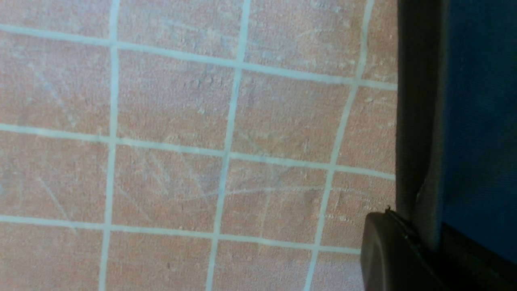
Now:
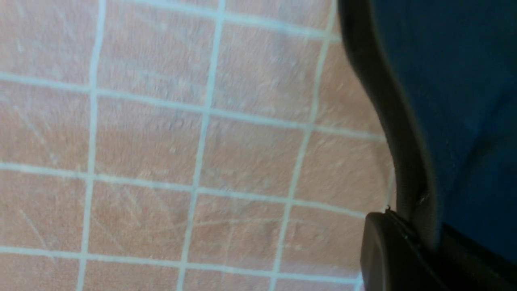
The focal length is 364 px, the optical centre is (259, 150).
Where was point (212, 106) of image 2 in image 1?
[245, 60]
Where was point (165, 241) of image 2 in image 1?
[195, 211]
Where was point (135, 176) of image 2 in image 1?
[161, 140]
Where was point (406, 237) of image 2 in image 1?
on the gripper
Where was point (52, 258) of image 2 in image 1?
[76, 230]
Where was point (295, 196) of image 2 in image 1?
[338, 161]
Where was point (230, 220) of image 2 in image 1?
[266, 189]
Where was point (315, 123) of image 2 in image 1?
[362, 77]
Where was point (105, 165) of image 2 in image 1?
[128, 128]
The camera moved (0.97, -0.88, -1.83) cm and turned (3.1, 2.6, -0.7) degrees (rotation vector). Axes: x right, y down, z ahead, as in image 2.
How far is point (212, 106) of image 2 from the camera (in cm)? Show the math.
Same point in image 1: (245, 60)
Lens distortion: small
With the camera's turn undone = (245, 60) rotated by (-3.1, -2.6, 0.7) degrees = (230, 80)
Disparity in y = 80 - 106 = -26 px
Pixels from centre = 80 - 150 = -70 px
Depth = (focal length * move down - pixels from centre * move ahead) / disparity = (364 * (-0.88) - (-70) * (-1.83)) / (-26) = (-320.32 - 128.1) / (-26) = -448.42 / (-26) = 17.2 cm
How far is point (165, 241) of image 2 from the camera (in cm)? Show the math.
Same point in image 1: (195, 211)
Lens distortion: small
With the camera's turn undone = (195, 211) rotated by (-3.1, -2.6, 0.7) degrees = (176, 231)
Disparity in x = 176 - 165 = 11 px
Pixels from centre = 176 - 259 = -83 px
Depth = (focal length * move right - pixels from centre * move ahead) / disparity = (364 * 0.97 - (-83) * (-1.83)) / 11 = (353.08 - 151.89) / 11 = 201.19 / 11 = 18.3 cm
